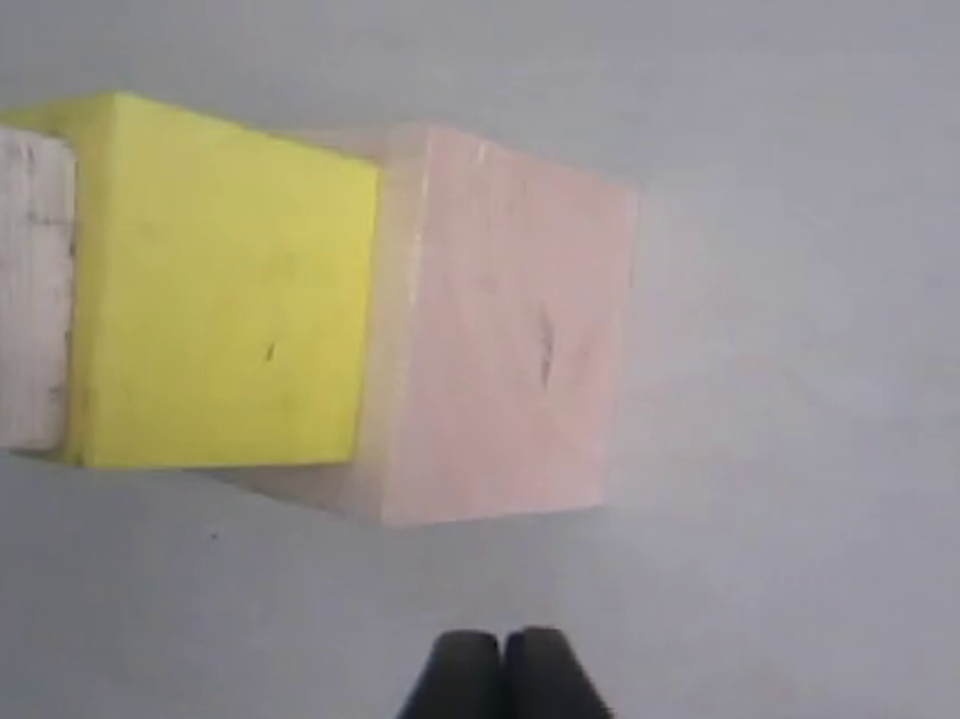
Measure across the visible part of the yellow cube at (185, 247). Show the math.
Real size ≈ 6.0 cm
Endpoints: (185, 111), (185, 466)
Size in pixels = 466 - 111 = 355 px
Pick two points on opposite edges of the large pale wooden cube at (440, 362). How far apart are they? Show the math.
Real size ≈ 8.1 cm
Endpoints: (405, 525), (488, 143)
Size in pixels = √((488 - 405)² + (525 - 143)²) = 391 px
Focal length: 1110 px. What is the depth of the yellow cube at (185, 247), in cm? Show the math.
Distance from the camera = focal length · real size / size in pixels = 1110 · 6.0 / 355 = 18.8 cm
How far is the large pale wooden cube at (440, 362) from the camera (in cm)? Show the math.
Distance from the camera = focal length · real size / size in pixels = 1110 · 8.1 / 391 = 23.0 cm
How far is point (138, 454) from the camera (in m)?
0.187
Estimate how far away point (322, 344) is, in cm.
21.5
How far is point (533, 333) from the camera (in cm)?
25.0
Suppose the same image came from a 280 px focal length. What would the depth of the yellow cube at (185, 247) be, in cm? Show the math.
Distance from the camera = focal length · real size / size in pixels = 280 · 6.0 / 355 = 4.7 cm
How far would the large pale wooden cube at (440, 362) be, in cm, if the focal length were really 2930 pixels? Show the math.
Distance from the camera = focal length · real size / size in pixels = 2930 · 8.1 / 391 = 60.7 cm
